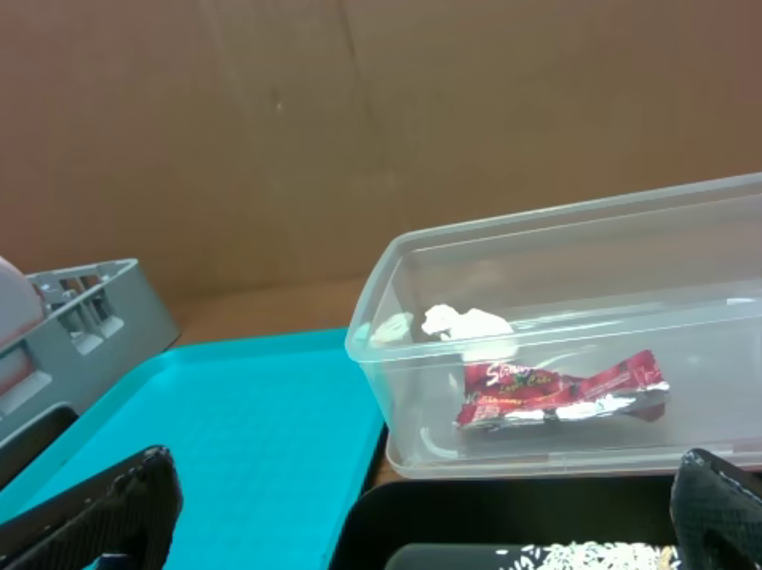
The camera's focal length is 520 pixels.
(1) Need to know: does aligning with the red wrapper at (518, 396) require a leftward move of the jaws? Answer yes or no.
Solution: No.
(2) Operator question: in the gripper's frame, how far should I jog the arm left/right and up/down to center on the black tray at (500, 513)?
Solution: 40 mm to the right / 152 mm down.
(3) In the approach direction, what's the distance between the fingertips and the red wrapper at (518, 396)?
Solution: 192 mm.
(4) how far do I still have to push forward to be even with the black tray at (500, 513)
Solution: 128 mm.
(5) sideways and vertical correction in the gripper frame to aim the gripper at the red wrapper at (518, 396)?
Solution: 57 mm to the right / 125 mm down.
